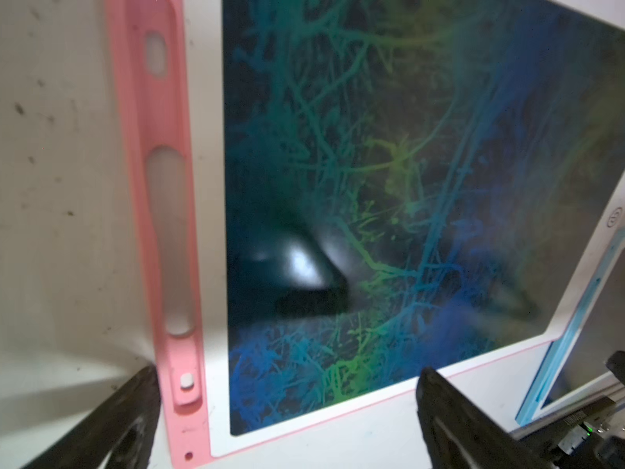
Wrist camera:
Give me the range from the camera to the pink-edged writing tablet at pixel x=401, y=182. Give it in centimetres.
10.5 centimetres.

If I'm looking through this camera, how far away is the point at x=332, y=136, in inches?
3.4 inches.

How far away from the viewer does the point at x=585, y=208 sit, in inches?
6.8 inches.

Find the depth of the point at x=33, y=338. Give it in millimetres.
72 millimetres.

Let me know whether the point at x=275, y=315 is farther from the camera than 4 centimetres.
Yes.

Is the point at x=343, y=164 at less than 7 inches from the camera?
Yes.

